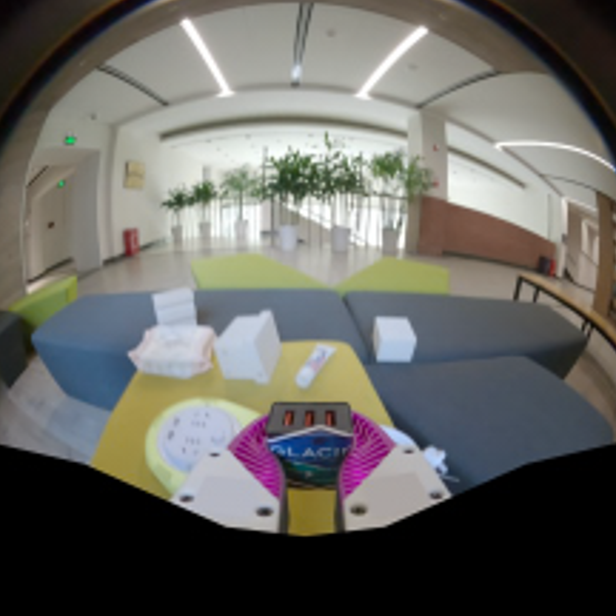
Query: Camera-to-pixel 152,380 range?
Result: 0.4 meters from the camera.
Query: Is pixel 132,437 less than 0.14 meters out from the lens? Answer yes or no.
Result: no
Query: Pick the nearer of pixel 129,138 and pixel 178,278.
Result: Pixel 178,278 is nearer the lens.
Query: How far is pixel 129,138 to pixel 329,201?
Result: About 4.7 meters apart.
